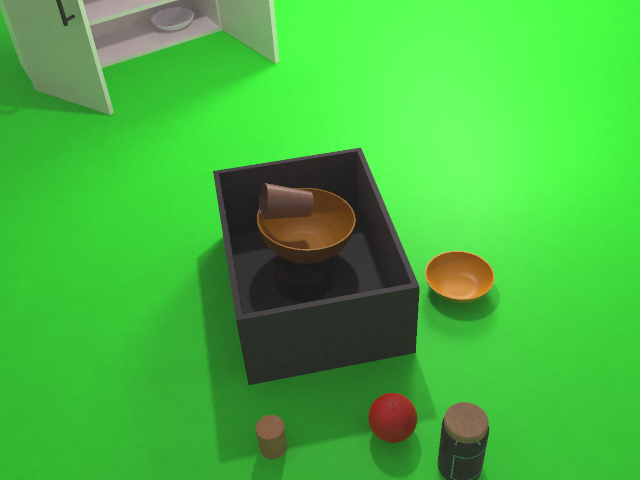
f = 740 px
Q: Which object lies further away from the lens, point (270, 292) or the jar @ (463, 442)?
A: point (270, 292)
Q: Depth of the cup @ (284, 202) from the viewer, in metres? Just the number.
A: 1.37
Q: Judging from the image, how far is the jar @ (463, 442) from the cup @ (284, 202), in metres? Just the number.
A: 0.55
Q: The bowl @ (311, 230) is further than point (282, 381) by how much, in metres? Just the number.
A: 0.20
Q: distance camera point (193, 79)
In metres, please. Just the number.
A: 2.05
